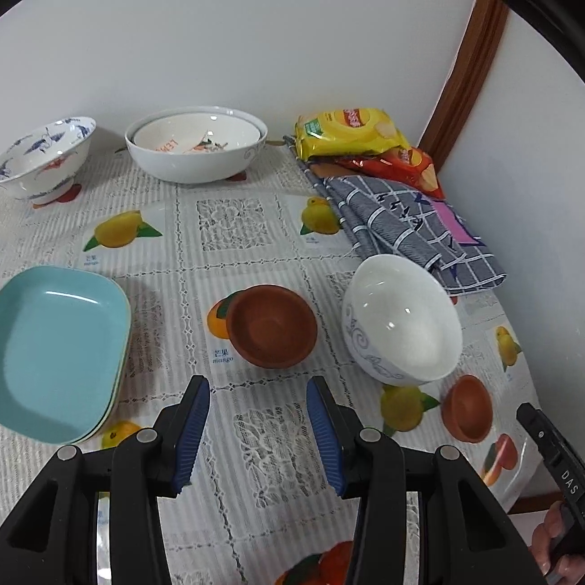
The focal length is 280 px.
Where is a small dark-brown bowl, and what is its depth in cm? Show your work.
Pixel: (271, 321)
Edges: (227, 326), (317, 326)
Apparent span = 317 - 227 = 90 px
Physical span: about 7.1 cm
Distance = focal length * physical span / apparent span = 280 * 7.1 / 90 = 22.1 cm
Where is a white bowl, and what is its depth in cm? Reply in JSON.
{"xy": [191, 145], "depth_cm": 37.1}
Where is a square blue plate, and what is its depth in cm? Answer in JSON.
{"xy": [51, 344], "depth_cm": 18.6}
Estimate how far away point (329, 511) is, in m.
0.170
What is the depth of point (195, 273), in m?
0.262
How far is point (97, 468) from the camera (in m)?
0.064
